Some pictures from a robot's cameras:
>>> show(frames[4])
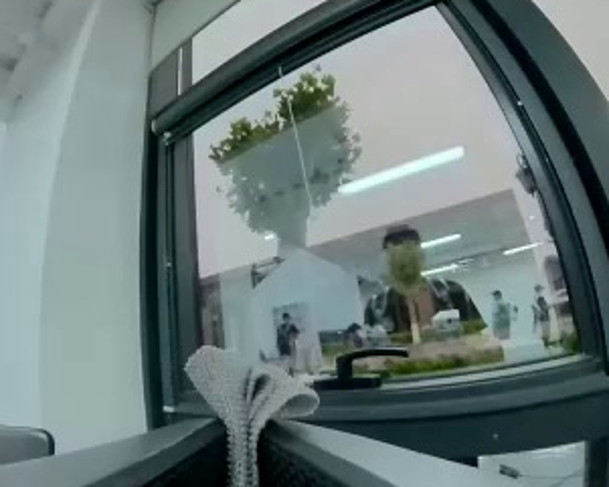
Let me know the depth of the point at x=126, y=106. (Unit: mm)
about 776 millimetres
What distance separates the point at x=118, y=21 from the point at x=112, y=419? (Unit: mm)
about 1229 millimetres
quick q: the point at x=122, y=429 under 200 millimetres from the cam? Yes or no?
no
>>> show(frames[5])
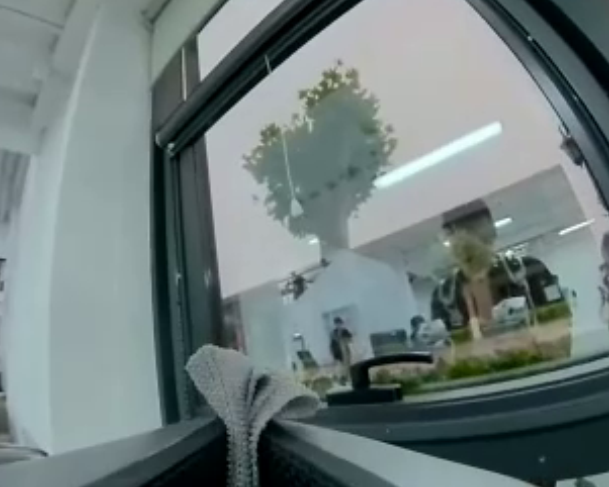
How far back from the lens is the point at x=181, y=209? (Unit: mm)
about 771 millimetres
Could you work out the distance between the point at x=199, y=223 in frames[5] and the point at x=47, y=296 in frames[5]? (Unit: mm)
about 411 millimetres
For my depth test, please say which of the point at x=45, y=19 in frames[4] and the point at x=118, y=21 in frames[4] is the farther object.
the point at x=45, y=19 in frames[4]
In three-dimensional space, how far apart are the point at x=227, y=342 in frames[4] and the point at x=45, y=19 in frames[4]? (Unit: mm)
about 1690 millimetres
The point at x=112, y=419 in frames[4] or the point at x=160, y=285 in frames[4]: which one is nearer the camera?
the point at x=112, y=419 in frames[4]
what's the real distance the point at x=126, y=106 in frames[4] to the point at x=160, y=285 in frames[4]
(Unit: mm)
about 557 millimetres
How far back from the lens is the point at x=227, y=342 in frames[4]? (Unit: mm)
about 696 millimetres
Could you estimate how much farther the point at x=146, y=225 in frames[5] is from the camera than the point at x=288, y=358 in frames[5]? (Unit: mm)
about 143 millimetres
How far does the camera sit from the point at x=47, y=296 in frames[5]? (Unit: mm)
about 479 millimetres
